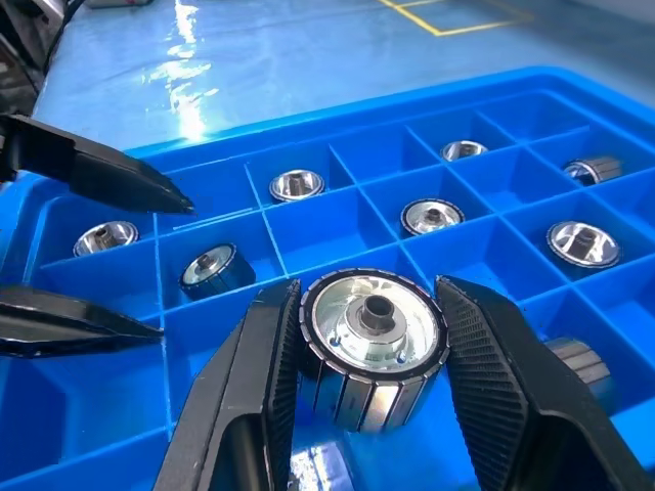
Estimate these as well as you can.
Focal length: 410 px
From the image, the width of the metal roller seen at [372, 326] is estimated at 31 mm.
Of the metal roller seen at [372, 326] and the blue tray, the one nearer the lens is the metal roller.
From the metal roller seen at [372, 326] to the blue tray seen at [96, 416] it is 144 mm.
